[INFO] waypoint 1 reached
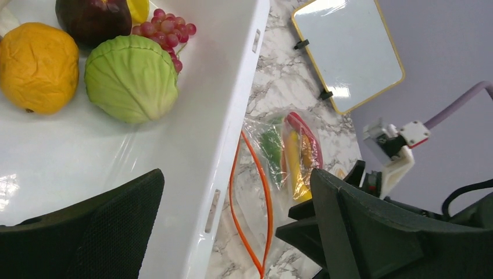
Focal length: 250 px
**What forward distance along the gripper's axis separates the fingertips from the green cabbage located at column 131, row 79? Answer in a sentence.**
The green cabbage located at column 131, row 79 is 130 mm ahead.

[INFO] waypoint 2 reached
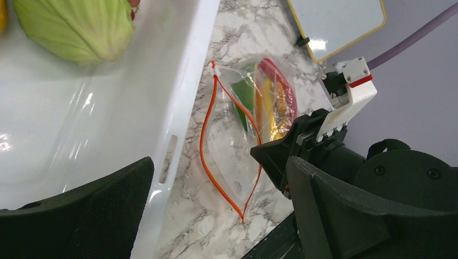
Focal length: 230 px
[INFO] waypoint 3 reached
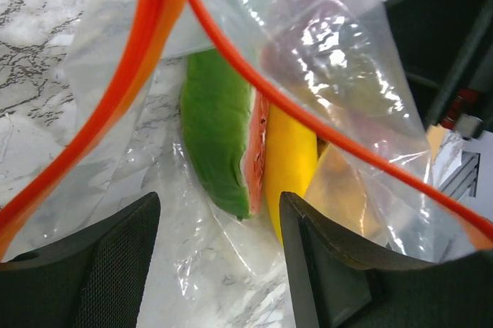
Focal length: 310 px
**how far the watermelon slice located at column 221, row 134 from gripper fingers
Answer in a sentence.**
The gap is 33 mm.

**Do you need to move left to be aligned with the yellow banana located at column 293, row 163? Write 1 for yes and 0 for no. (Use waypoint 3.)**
0

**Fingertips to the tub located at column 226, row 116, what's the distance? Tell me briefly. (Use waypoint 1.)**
Looks like 114 mm.

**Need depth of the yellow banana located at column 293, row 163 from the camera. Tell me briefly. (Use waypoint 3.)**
Estimated at 201 mm.

